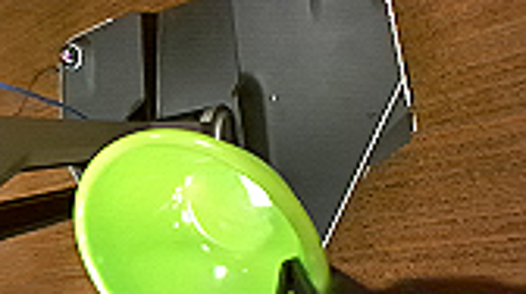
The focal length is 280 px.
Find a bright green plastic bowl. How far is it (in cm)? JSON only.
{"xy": [192, 220], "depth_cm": 16.7}
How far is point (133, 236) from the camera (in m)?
0.153
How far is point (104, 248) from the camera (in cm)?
14.5
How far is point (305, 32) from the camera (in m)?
0.419
